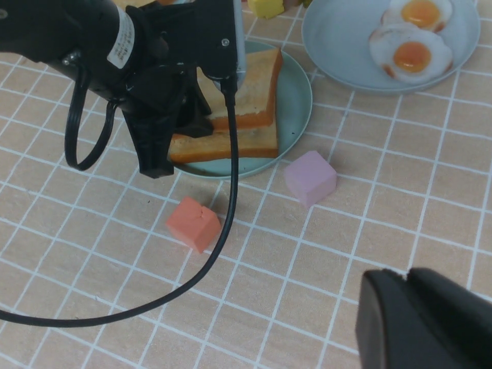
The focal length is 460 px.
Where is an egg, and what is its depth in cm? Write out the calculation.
Location: (411, 53)
Opposite edges: (369, 38), (449, 69)
Apparent size = sqrt((449 - 369)^2 + (69 - 38)^2) = 86 px
True size: about 9.2 cm
Depth = focal length * true size / apparent size = 460 * 9.2 / 86 = 49.2 cm
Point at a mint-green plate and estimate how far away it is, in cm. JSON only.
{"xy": [292, 88], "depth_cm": 52.3}
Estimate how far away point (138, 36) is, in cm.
31.3
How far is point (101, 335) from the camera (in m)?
0.436
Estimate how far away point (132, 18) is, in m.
0.310
